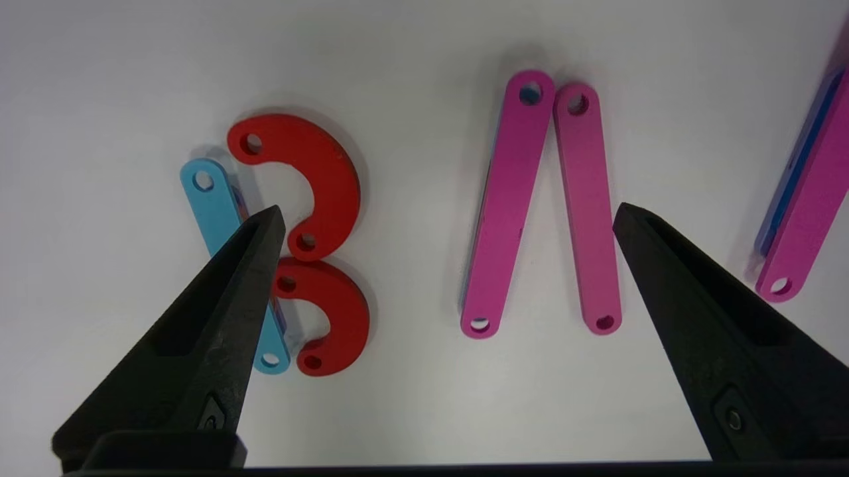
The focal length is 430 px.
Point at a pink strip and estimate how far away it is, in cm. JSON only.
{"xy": [522, 126], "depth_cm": 17.6}
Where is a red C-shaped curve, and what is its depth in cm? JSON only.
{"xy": [296, 144], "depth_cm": 18.3}
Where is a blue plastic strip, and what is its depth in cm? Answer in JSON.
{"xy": [213, 201], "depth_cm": 18.9}
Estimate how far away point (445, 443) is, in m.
0.265
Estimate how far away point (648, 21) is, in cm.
16.9
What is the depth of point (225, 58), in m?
0.177
